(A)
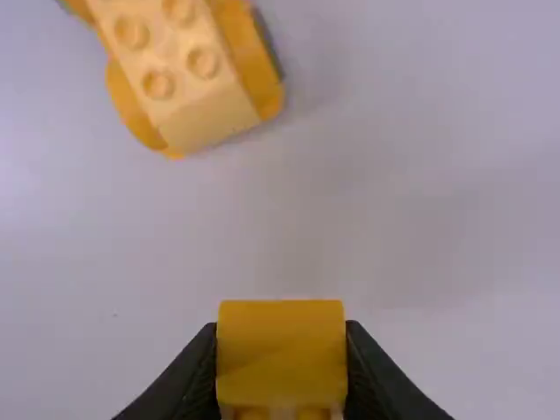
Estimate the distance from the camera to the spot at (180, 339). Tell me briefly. Roughly 0.192 m.
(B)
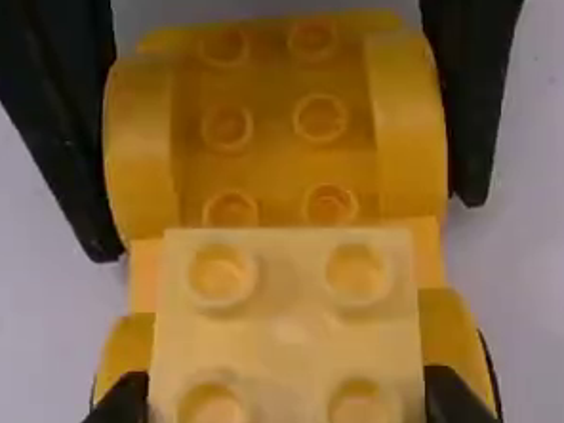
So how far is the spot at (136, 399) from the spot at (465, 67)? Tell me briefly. It's about 0.066 m.
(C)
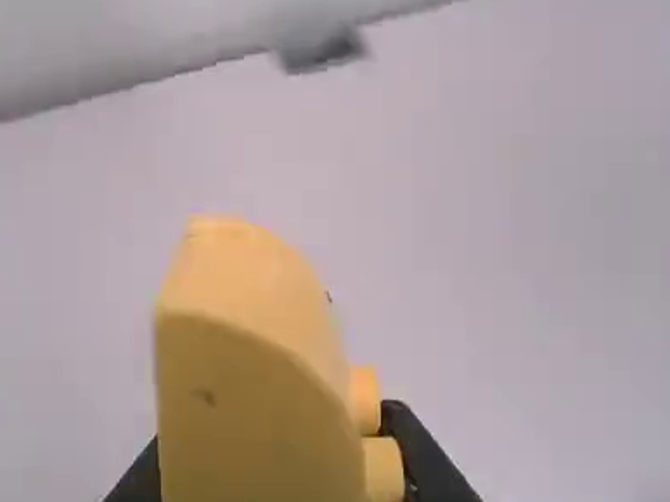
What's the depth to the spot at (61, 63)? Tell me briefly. I'd say 0.433 m.
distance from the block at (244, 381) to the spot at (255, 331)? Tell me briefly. Somewhere around 0.005 m.
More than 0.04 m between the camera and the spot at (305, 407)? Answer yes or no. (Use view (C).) yes
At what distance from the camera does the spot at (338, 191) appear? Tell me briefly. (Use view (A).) It's roughly 0.168 m from the lens.
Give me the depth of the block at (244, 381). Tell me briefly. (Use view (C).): The depth is 0.063 m.
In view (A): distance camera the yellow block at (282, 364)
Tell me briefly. About 0.082 m.
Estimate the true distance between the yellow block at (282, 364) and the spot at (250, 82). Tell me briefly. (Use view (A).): They're about 0.096 m apart.
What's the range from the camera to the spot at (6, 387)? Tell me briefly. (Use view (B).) The spot at (6, 387) sits about 0.139 m away.
